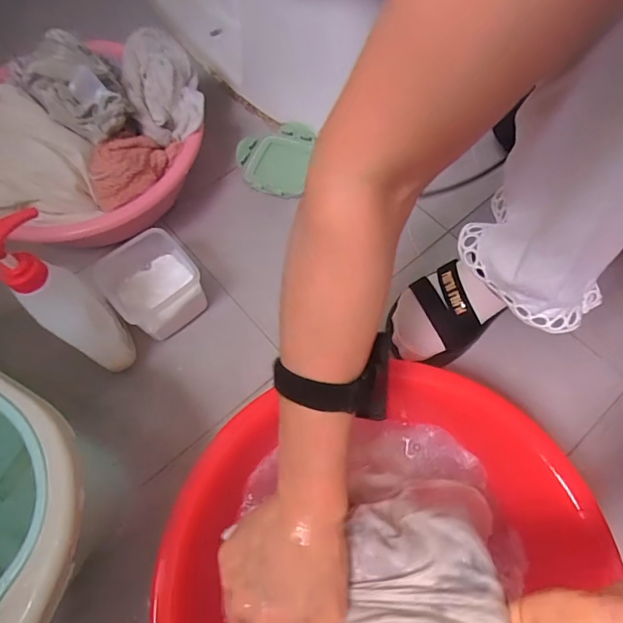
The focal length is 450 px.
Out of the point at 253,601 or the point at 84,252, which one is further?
the point at 84,252

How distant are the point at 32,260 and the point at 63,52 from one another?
264 mm

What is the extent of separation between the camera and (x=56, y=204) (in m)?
0.525

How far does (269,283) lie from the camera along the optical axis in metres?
0.607

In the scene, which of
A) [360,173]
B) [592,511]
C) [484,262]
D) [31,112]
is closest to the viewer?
[360,173]

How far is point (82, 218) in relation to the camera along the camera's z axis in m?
0.540

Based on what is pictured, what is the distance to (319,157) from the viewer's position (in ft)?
0.818

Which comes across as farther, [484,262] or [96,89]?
[96,89]

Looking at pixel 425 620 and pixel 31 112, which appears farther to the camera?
pixel 31 112

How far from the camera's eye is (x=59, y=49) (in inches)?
19.64

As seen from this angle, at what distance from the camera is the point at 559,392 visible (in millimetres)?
562

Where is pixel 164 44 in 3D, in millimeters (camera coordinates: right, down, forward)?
(-195, -355, 592)

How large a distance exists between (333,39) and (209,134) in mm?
245

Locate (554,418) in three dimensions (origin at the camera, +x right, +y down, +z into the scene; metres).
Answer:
(0.300, 0.132, 0.548)

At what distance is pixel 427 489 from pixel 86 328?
0.390 m

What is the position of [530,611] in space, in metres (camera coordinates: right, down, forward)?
(0.140, 0.191, 0.284)

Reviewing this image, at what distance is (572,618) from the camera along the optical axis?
0.251m

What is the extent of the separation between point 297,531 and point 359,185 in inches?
9.57

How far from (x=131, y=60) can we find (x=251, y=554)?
0.581m

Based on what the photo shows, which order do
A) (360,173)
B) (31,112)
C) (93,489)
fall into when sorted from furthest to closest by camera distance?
1. (31,112)
2. (93,489)
3. (360,173)

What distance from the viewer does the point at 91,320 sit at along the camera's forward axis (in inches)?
19.21

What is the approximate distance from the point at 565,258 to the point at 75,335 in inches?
17.33

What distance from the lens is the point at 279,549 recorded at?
31.7 centimetres
